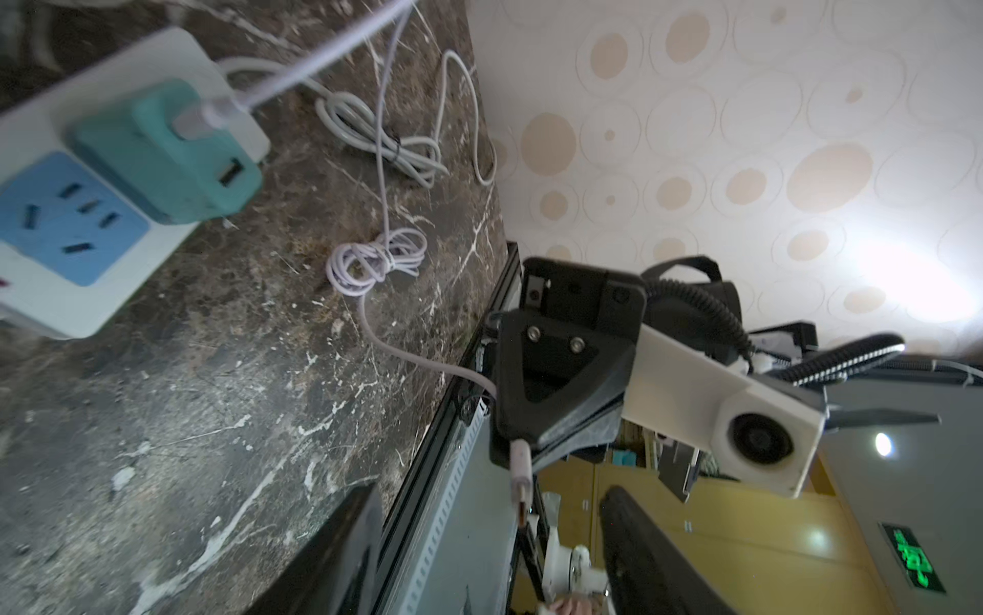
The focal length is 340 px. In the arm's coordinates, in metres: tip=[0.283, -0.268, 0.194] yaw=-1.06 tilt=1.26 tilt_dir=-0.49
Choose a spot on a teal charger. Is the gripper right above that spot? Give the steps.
Teal charger: at (196, 180)
Spot straight below the gripper: (119, 433)
Offset right in the picture ~ -0.016 m, ignoring height (the point only appears right of the landing spot because of the viewpoint)
Offset up in the picture ~ 0.095 m
Picture right, in the arm's axes = (cos(yaw), sin(yaw)) = (cos(-1.06), sin(-1.06)) = (0.489, -0.872)
Picture up, in the arm's axes = (-sin(yaw), cos(yaw)) = (0.872, 0.489)
Move = offset right * picture right + offset up * picture up = -0.016 * (0.489, -0.872) + 0.095 * (0.872, 0.489) = (0.075, 0.060) m
Goal = tip + move = (0.283, -0.268) + (0.075, 0.060) = (0.358, -0.208) m
Distance to move = sqrt(0.075**2 + 0.060**2) = 0.096 m
Lined up (within 0.02 m)? 0.096 >= 0.02, so no
